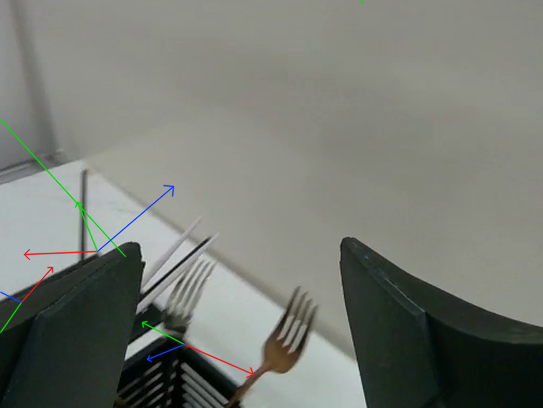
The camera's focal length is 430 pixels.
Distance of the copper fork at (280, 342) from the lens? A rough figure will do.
about 28 centimeters
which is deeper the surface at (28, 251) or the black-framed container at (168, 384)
the surface at (28, 251)
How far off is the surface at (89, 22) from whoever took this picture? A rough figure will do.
about 58 centimeters
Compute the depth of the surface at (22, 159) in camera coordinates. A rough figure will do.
about 87 centimeters
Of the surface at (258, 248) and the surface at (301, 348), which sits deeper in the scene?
the surface at (258, 248)
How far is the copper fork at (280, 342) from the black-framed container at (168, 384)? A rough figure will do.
about 11 centimeters
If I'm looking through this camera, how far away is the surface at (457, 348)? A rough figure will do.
about 6 centimeters
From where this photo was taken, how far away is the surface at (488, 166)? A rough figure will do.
about 31 centimeters
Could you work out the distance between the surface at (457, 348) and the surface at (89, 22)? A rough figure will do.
about 66 centimeters
